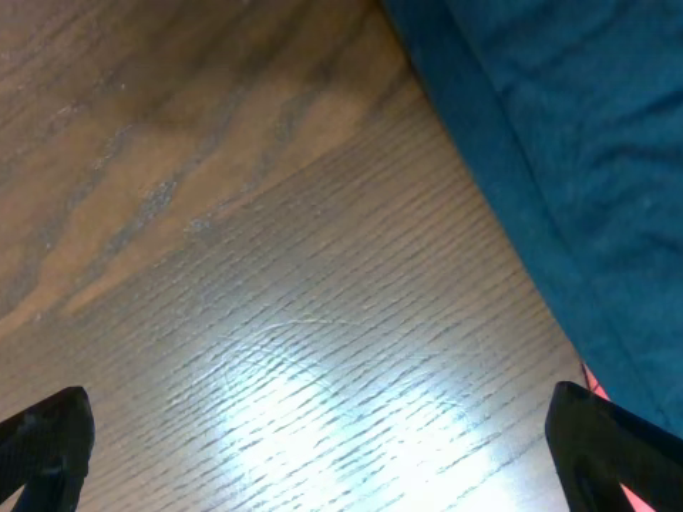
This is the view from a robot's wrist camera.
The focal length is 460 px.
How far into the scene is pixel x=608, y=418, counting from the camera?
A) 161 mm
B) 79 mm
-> B)
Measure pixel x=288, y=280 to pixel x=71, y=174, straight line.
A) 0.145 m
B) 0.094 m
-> B)
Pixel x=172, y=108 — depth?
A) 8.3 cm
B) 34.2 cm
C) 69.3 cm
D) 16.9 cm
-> D)
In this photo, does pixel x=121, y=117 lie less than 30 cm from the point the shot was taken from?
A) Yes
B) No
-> A)
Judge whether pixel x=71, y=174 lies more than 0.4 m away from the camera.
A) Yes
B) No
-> B)
